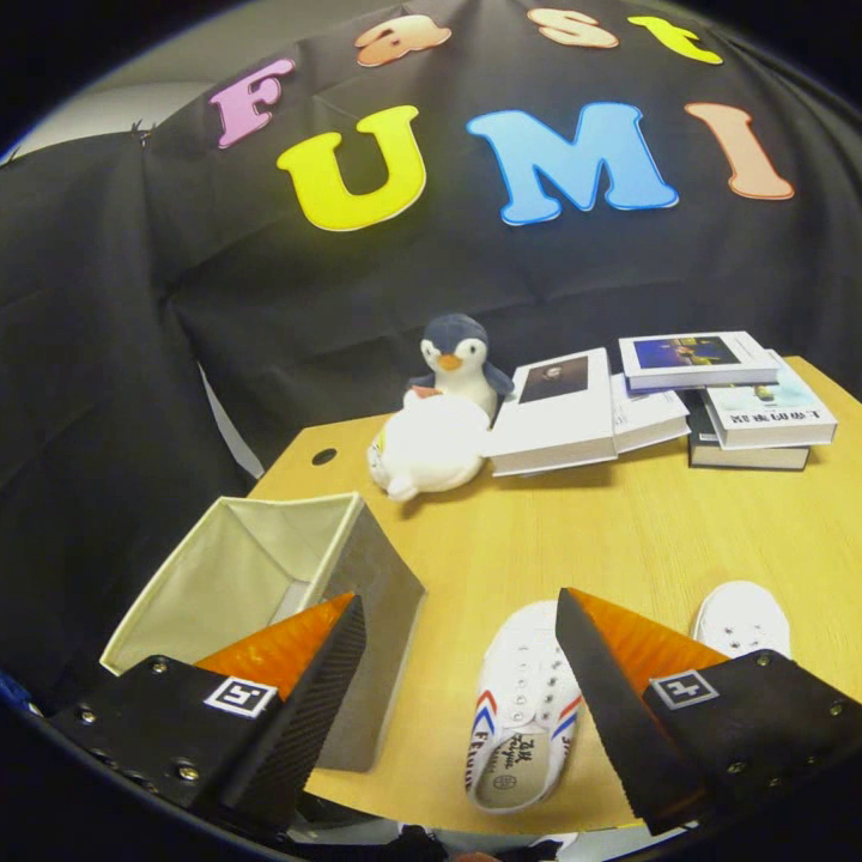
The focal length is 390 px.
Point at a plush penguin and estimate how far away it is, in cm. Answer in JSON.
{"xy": [455, 343], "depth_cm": 56.3}
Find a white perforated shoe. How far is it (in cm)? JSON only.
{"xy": [742, 624], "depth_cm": 21.0}
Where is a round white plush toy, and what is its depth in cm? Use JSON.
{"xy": [429, 444], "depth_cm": 51.4}
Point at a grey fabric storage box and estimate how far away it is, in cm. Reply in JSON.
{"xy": [269, 558], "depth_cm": 43.3}
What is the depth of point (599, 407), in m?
0.477
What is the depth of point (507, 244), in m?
0.667
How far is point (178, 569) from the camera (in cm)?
30.9
